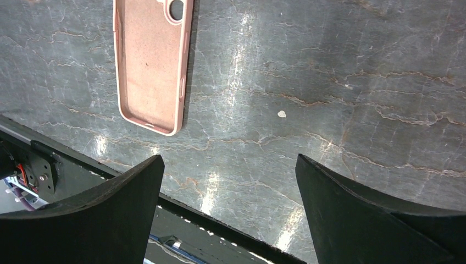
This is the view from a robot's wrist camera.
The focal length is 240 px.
Input: Based on this wrist cam shot, is the phone case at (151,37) left of where the TCP is now? Write 1 for yes and 0 for no.
Output: 1
Input: How far away from the viewer does the phone case sit in m? A rough figure will do.
Output: 0.22
